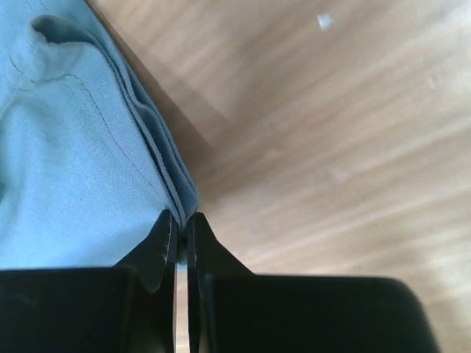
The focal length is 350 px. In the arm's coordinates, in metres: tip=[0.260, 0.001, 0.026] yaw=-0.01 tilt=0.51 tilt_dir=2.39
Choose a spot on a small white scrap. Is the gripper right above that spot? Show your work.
Small white scrap: at (325, 19)
Spot straight below the gripper: (197, 198)
Offset right in the picture ~ 0.042 m
Offset up in the picture ~ 0.079 m
Picture right, in the arm's axes = (cos(yaw), sin(yaw)) = (cos(-0.01), sin(-0.01)) = (1.000, -0.010)
Picture up, in the arm's axes = (-sin(yaw), cos(yaw)) = (0.010, 1.000)
Move = offset right * picture right + offset up * picture up = 0.042 * (1.000, -0.010) + 0.079 * (0.010, 1.000) = (0.043, 0.079) m
Target = tip + move = (0.260, 0.001) + (0.043, 0.079) = (0.303, 0.080) m
Length of the move = sqrt(0.043**2 + 0.079**2) = 0.090 m
Lined up (within 0.02 m)? 0.090 >= 0.02, so no
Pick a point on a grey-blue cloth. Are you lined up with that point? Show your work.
Grey-blue cloth: at (45, 162)
Spot straight below the gripper: (197, 198)
Offset right in the picture ~ -0.080 m
Offset up in the picture ~ 0.006 m
Picture right, in the arm's axes = (cos(yaw), sin(yaw)) = (cos(-0.01), sin(-0.01)) = (1.000, -0.010)
Picture up, in the arm's axes = (-sin(yaw), cos(yaw)) = (0.010, 1.000)
Move = offset right * picture right + offset up * picture up = -0.080 * (1.000, -0.010) + 0.006 * (0.010, 1.000) = (-0.080, 0.007) m
Target = tip + move = (0.260, 0.001) + (-0.080, 0.007) = (0.180, 0.008) m
Length of the move = sqrt((-0.080)**2 + 0.007**2) = 0.080 m
Lined up (within 0.02 m)? 0.080 >= 0.02, so no
